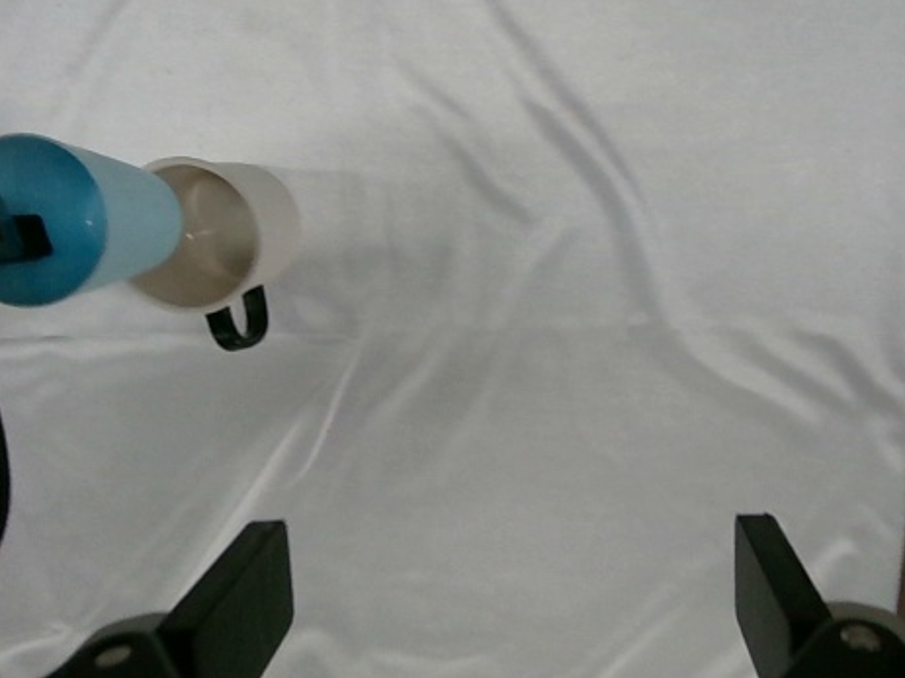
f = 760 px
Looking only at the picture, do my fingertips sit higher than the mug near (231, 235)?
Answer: No.
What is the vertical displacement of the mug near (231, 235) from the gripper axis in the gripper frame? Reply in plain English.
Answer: 1.2 inches up in the tool frame.
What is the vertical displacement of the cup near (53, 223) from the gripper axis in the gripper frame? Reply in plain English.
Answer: 2.2 inches up in the tool frame.
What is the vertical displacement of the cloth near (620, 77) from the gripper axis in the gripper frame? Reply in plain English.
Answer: 5.5 inches up in the tool frame.
